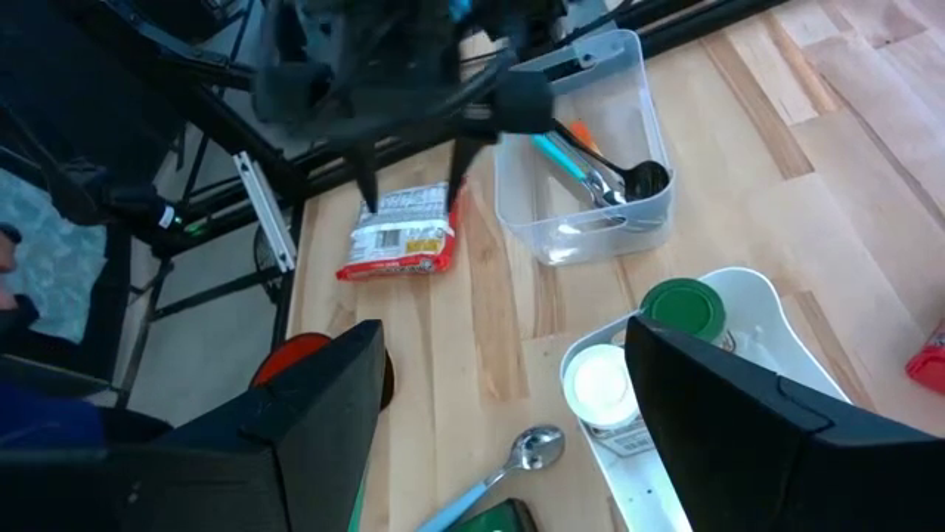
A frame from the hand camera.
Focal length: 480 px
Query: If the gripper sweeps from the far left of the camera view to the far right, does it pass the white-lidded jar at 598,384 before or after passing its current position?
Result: After.
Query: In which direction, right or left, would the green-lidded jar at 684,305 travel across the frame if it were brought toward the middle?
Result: Left.
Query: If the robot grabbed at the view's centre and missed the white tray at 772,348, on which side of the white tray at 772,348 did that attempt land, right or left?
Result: Left.
